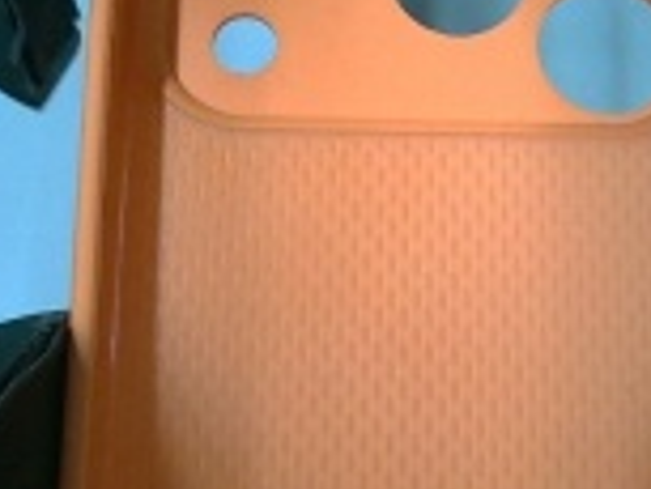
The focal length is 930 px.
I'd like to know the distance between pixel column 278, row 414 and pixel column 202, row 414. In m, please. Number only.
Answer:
0.007
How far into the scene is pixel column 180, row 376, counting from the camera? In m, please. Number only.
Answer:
0.089
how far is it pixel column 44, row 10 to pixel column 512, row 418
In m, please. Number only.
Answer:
0.063
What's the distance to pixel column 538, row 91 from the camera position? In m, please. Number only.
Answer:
0.097
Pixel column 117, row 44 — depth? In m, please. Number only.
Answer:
0.093
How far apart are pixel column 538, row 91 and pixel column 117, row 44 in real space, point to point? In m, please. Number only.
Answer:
0.043
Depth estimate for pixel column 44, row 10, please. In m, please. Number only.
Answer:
0.097
